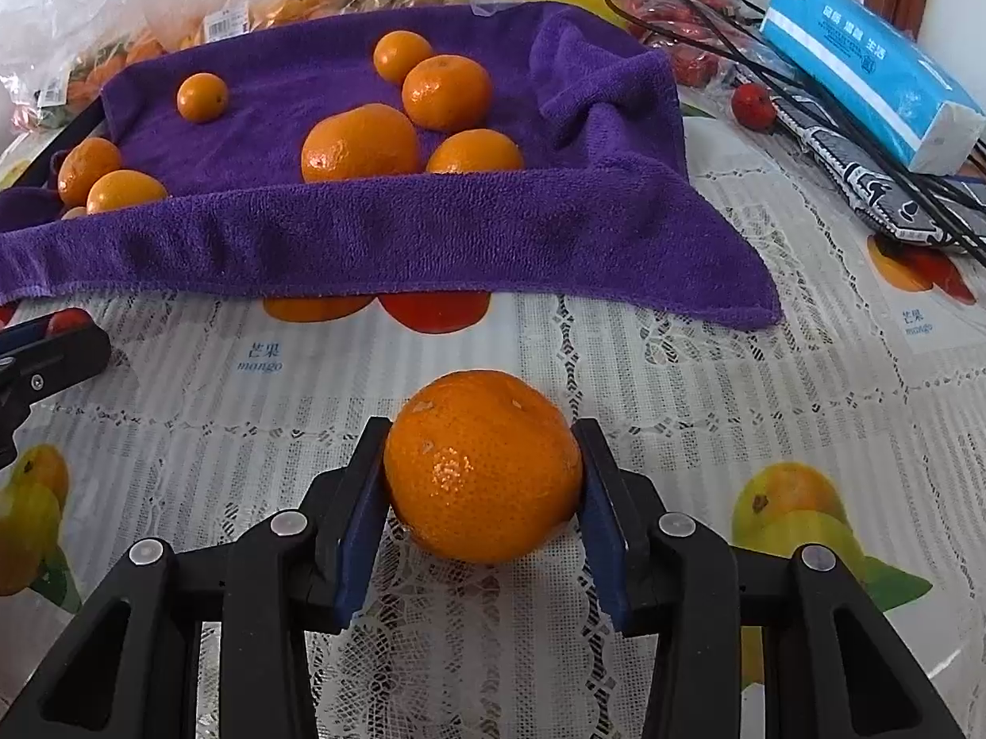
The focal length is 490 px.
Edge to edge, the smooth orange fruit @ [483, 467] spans 3.9 cm.
